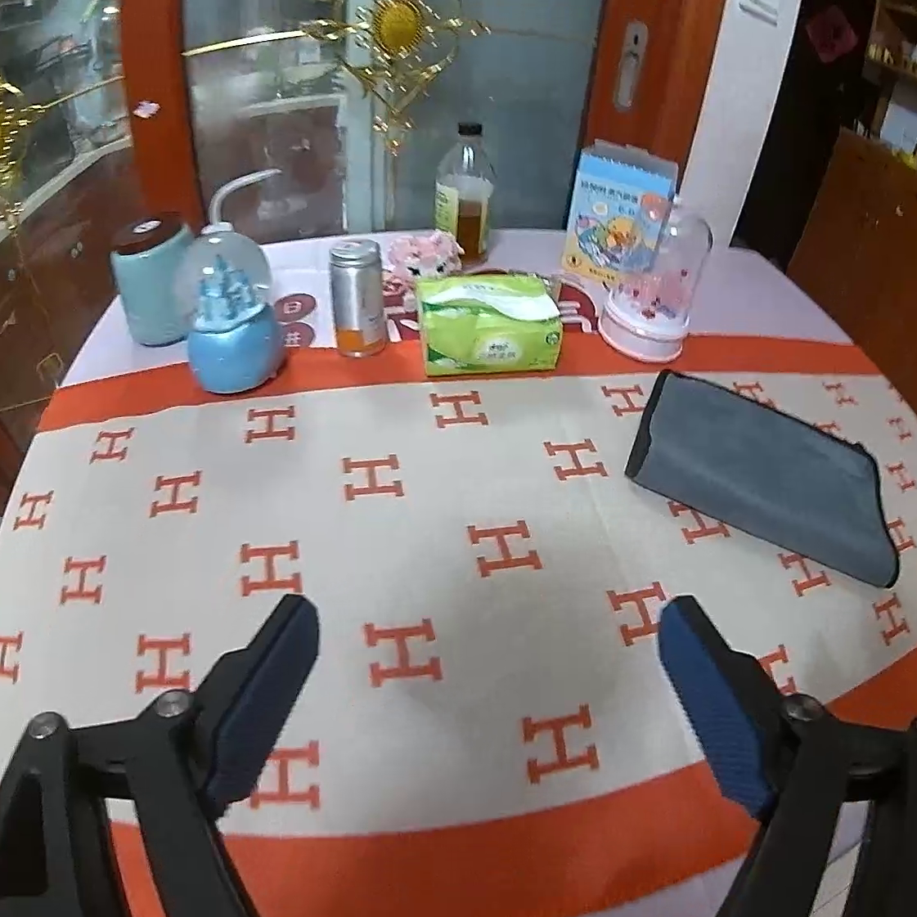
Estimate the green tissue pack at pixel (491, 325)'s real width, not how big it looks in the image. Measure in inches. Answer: approx. 5.4 inches
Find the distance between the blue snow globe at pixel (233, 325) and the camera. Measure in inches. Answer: approx. 15.9 inches
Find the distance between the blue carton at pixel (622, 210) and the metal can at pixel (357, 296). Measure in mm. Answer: approx. 358 millimetres
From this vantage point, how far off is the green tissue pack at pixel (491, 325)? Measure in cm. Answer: approx. 45.4 centimetres
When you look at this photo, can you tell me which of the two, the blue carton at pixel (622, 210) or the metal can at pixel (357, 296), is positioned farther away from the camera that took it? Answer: the blue carton
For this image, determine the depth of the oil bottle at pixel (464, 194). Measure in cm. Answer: approx. 55.6 centimetres
